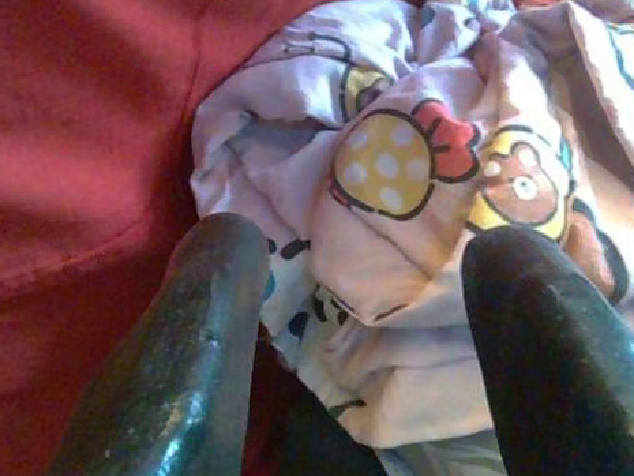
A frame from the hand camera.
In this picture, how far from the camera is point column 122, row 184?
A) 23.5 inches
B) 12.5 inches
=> B) 12.5 inches
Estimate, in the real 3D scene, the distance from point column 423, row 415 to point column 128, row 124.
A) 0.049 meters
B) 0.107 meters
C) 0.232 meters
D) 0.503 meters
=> C) 0.232 meters
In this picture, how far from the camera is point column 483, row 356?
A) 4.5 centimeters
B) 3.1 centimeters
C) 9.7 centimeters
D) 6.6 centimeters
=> C) 9.7 centimeters
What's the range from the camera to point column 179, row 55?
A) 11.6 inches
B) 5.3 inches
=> A) 11.6 inches
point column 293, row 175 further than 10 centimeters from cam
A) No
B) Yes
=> B) Yes
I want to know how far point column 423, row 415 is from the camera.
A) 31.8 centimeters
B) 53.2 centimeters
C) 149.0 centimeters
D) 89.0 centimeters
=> A) 31.8 centimeters
